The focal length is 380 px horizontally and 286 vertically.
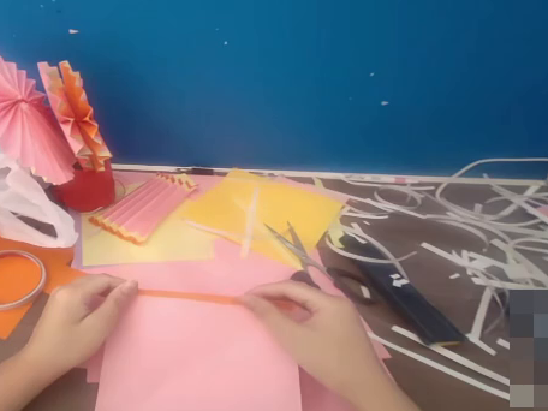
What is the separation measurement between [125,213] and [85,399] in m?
0.253

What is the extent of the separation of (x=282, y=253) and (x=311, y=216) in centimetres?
8.8

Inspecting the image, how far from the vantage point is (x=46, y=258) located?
368mm

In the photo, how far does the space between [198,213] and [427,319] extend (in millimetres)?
245

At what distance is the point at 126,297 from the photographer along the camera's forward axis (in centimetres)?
30.0

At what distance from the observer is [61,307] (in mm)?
262

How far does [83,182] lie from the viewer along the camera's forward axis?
16.31 inches

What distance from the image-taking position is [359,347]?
31.7 centimetres

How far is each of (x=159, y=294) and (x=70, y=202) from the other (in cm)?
21.2

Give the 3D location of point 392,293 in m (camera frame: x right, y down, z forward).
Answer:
(0.102, 0.111, 0.455)

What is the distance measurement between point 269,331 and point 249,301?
3.1cm

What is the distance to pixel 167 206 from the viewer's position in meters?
0.474

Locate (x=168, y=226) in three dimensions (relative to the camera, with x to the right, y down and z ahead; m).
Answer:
(-0.117, 0.035, 0.451)

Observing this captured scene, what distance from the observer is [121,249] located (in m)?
0.408

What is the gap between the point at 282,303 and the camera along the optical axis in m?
0.353

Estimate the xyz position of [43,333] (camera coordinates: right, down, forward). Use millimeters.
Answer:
(-161, 131, 253)

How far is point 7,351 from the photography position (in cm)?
29.2
